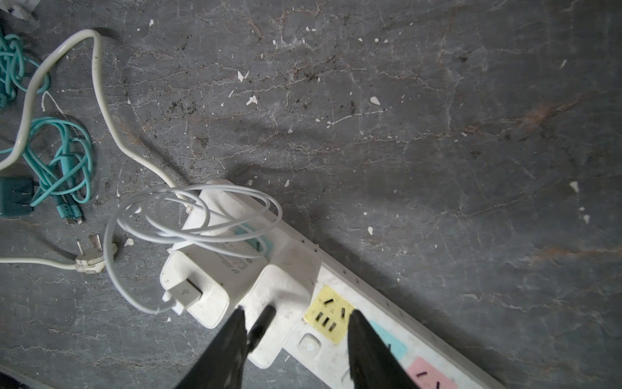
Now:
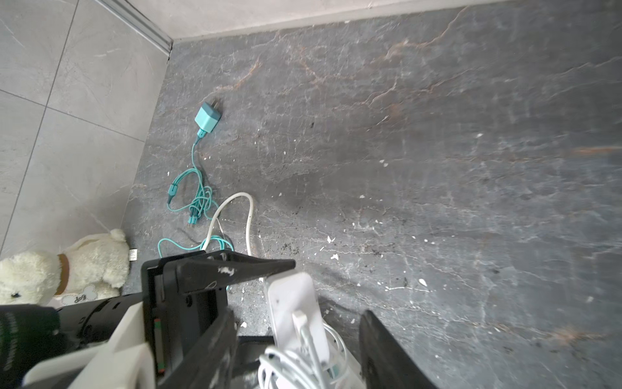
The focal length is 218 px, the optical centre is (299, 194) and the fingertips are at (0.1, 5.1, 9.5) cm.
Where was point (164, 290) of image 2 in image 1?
out of view
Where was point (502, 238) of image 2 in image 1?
[471, 11]
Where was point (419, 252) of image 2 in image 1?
[369, 59]
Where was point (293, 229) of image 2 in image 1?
[183, 76]
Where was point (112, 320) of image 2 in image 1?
out of view
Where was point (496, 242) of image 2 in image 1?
[464, 19]
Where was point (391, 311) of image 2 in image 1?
[336, 152]
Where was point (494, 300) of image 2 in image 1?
[461, 97]
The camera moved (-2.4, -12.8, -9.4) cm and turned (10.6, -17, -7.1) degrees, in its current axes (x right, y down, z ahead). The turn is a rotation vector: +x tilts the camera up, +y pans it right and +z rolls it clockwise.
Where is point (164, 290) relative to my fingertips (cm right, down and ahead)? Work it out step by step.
In image 1: out of view, so can't triangulate
Estimated depth ≈ 13.9 cm
Right of the camera ≈ -8.6 cm
Down from the camera ≈ 5.7 cm
Offset = (right, down, depth) - fingertips = (-8.6, 5.7, 13.9) - (0.1, 5.1, 9.5) = (-8.7, 0.6, 4.4) cm
Between the fingers? no
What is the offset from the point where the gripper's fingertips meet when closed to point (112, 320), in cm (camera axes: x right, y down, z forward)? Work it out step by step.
In image 1: out of view, so can't triangulate
Estimated depth ≈ 16.0 cm
Right of the camera ≈ -13.7 cm
Down from the camera ≈ 8.6 cm
Offset = (right, down, depth) - fingertips = (-13.7, 8.6, 16.0) - (0.1, 5.1, 9.5) = (-13.8, 3.5, 6.5) cm
Between the fingers? no
